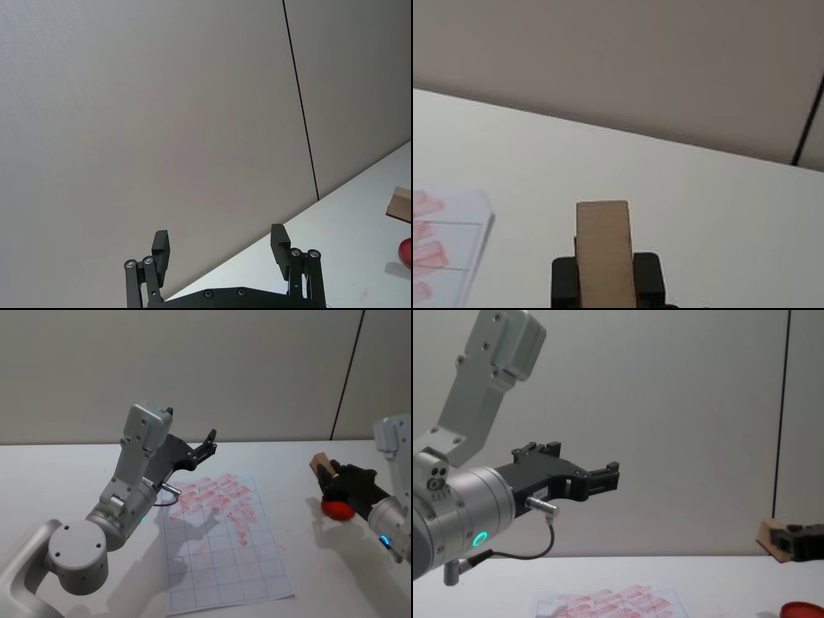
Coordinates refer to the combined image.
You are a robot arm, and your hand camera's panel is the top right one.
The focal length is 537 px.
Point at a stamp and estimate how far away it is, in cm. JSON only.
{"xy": [602, 251], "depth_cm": 16.8}
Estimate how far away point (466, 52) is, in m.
0.452
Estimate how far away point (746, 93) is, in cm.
40.6
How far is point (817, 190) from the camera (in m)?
0.385
